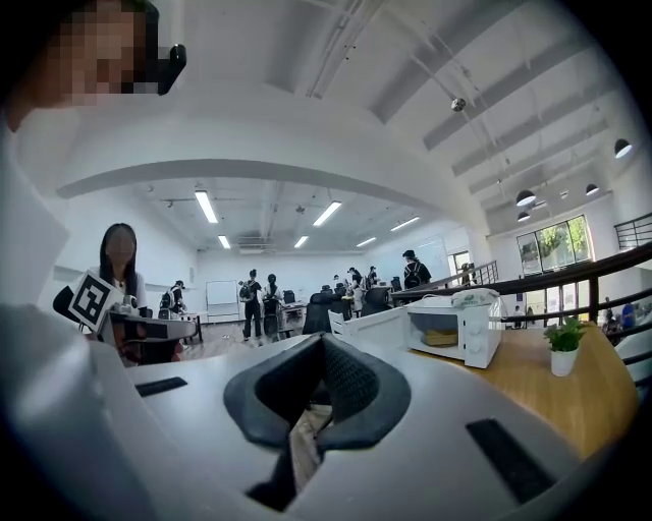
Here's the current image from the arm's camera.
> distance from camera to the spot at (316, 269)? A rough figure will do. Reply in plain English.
The camera is 6.4m from the spot at (316, 269).
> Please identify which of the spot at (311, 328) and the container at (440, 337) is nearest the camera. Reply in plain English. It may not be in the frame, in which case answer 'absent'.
the container at (440, 337)
